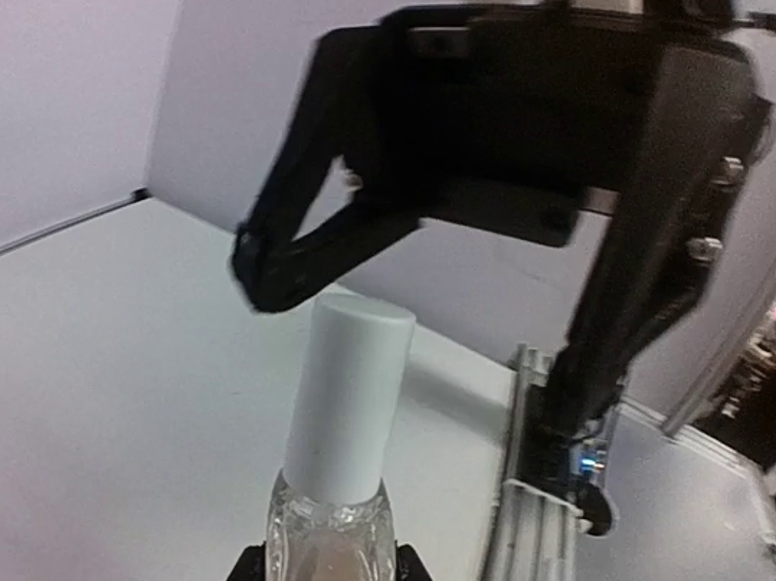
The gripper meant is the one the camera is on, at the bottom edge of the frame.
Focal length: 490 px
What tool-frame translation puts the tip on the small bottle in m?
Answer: Go 0.001 meters left, 0.020 meters up and 0.012 meters back.
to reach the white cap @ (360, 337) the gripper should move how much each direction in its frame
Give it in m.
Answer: About 0.003 meters right, 0.055 meters up and 0.002 meters back.
